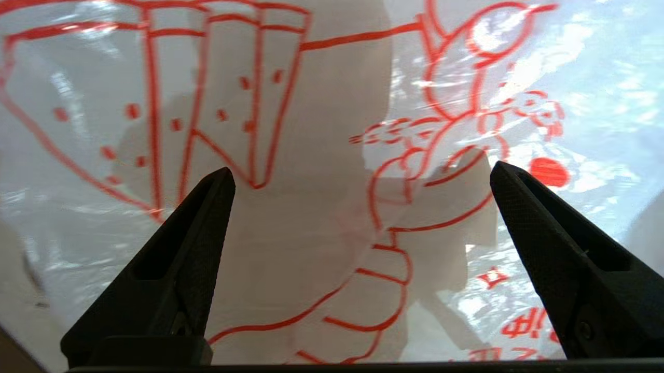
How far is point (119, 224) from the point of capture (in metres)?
0.190

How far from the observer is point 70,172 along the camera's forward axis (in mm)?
181

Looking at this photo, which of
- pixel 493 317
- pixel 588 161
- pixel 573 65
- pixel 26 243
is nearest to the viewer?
pixel 573 65

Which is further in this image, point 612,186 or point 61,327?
point 61,327

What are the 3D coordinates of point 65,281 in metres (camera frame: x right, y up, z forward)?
(-0.162, -0.056, 0.206)

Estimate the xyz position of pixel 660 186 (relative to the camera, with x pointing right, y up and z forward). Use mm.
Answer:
(142, 1, 144)

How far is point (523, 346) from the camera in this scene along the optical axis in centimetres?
17.5

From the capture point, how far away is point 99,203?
187 mm

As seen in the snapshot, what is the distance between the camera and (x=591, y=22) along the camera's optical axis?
0.122 m

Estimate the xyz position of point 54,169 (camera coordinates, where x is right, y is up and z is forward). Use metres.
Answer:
(-0.149, 0.011, 0.182)

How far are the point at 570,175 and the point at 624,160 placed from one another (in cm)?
2.3

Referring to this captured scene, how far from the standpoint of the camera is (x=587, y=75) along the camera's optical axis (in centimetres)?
13.3

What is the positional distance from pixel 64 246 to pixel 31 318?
2.60 inches

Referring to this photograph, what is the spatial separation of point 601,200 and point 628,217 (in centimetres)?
1.3

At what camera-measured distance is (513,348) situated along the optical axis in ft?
0.577

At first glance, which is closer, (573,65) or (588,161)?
(573,65)

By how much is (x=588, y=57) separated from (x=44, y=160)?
26.0cm

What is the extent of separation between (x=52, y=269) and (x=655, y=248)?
317mm

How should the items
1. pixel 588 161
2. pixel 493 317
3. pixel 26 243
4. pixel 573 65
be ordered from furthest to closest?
pixel 26 243, pixel 493 317, pixel 588 161, pixel 573 65

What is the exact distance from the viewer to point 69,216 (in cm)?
19.2

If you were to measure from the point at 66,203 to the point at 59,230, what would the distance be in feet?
0.062

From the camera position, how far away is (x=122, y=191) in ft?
0.599

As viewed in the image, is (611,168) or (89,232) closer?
(611,168)
